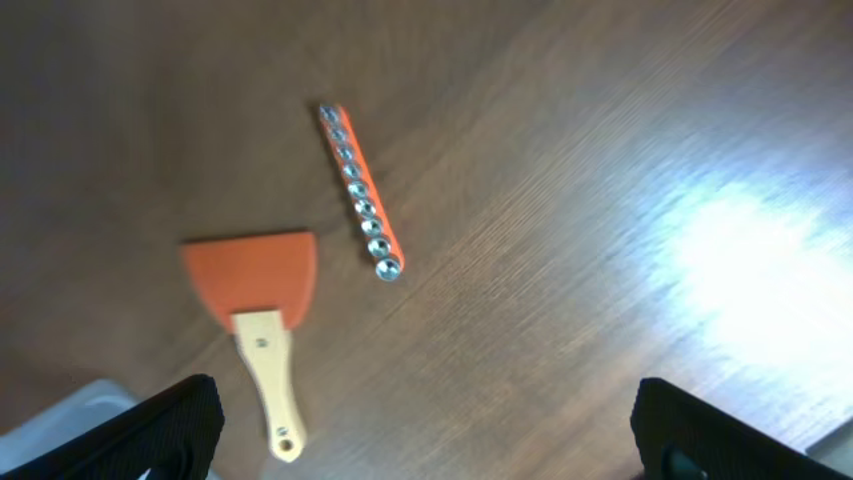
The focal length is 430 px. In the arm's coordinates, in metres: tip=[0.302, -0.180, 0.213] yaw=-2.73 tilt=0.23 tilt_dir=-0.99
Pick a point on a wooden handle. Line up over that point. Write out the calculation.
Wooden handle: at (264, 339)
Going straight down, the gripper lands at: (436, 227)
Gap right in the picture ≈ -0.124 m
Gap up in the picture ≈ -0.082 m
Picture right, in the arm's axes = (cos(yaw), sin(yaw)) = (cos(-2.73), sin(-2.73)) = (-0.916, -0.400)
Picture up, in the arm's axes = (-sin(yaw), cos(yaw)) = (0.400, -0.916)
Move = gap right * picture right + gap up * picture up = -0.124 * (-0.916, -0.400) + (-0.082) * (0.400, -0.916) = (0.081, 0.125) m
New position = tip + move = (0.302, -0.180) + (0.081, 0.125) = (0.383, -0.055) m
Length of the move = sqrt(0.081^2 + 0.125^2) = 0.149 m
Already lined up (within 0.02 m)? 0.149 >= 0.02, so no
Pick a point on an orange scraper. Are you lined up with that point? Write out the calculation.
Orange scraper: at (253, 272)
Going straight down, the gripper lands at: (436, 227)
Gap right in the picture ≈ -0.131 m
Gap up in the picture ≈ -0.033 m
Picture right, in the arm's axes = (cos(yaw), sin(yaw)) = (cos(-2.73), sin(-2.73)) = (-0.916, -0.400)
Picture up, in the arm's axes = (-sin(yaw), cos(yaw)) = (0.400, -0.916)
Move = gap right * picture right + gap up * picture up = -0.131 * (-0.916, -0.400) + (-0.033) * (0.400, -0.916) = (0.107, 0.083) m
New position = tip + move = (0.302, -0.180) + (0.107, 0.083) = (0.409, -0.097) m
Length of the move = sqrt(0.107^2 + 0.083^2) = 0.135 m
Lined up (within 0.02 m)? 0.135 >= 0.02, so no
